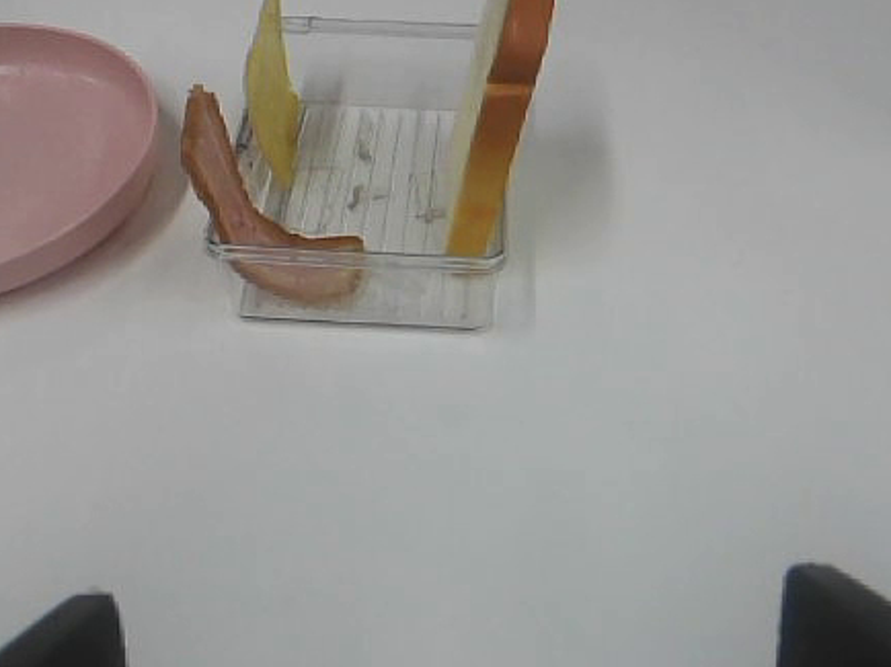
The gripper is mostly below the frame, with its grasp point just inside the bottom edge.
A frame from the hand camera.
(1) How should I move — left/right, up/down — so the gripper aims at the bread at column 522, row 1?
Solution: Jog 42 mm to the right and 68 mm up.
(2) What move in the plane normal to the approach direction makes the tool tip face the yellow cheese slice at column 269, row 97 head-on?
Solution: Translate 76 mm to the left and 22 mm up.
